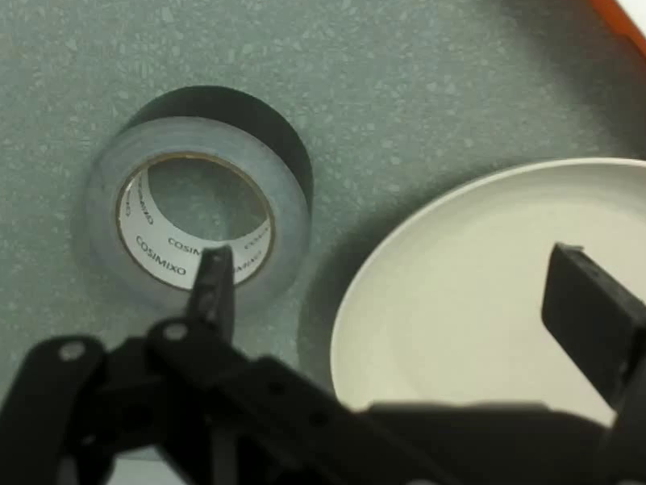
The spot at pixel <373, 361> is 1.7 cm above the table.
